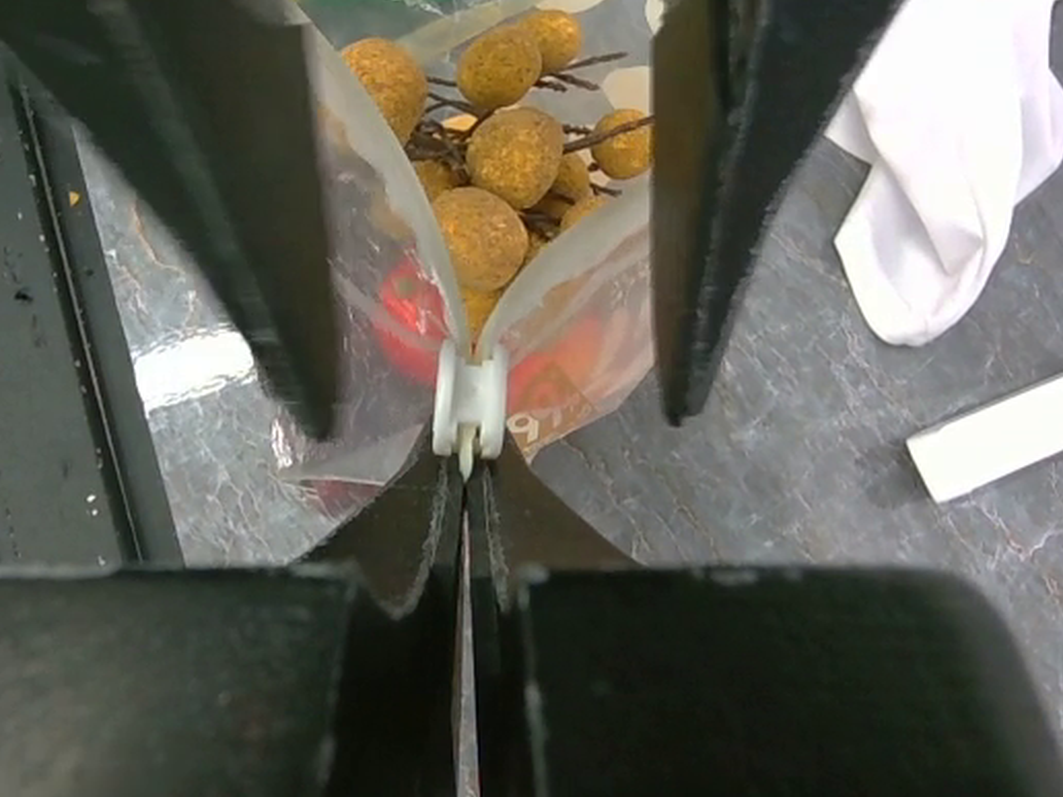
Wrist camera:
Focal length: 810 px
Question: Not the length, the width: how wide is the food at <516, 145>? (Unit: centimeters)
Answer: 2.4 centimeters

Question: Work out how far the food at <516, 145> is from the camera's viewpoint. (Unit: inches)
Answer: 8.1 inches

